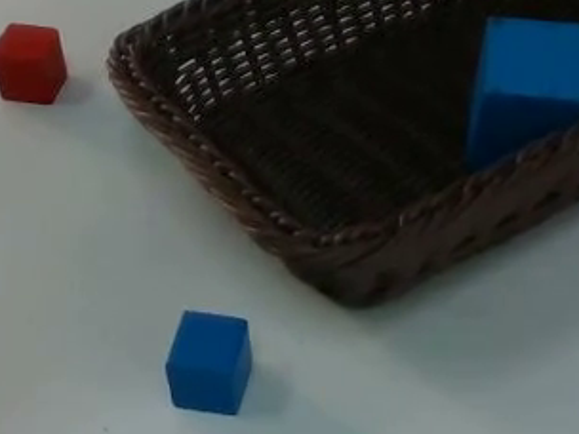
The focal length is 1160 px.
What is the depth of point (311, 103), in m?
0.593
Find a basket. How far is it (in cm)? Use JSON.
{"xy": [307, 84], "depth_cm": 59.8}
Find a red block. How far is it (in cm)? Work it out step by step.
Position in the image: (27, 56)
Edge pixels: (28, 25), (28, 101)
Size in pixels = 101 - 25 = 76 px
True size ≈ 3.9 cm
Distance = focal length · true size / size in pixels = 1160 · 3.9 / 76 = 59.5 cm
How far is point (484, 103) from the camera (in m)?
0.514
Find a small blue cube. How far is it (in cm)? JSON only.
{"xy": [539, 67], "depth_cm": 51.4}
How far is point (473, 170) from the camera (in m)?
0.547
